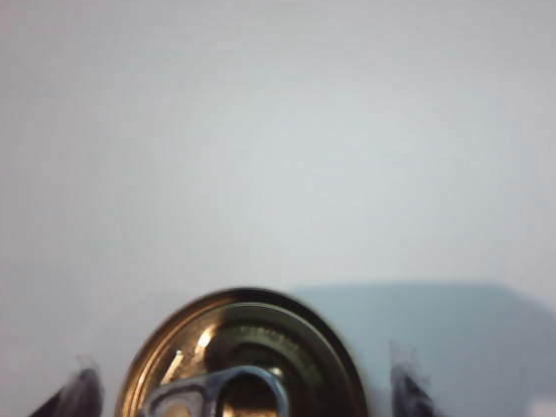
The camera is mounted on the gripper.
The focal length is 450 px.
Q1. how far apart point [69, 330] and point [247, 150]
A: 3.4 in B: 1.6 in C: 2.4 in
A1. A

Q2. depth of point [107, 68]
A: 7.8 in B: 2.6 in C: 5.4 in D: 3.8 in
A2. A

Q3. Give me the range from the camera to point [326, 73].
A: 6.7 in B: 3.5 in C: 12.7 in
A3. A

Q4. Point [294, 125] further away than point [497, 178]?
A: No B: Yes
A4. B

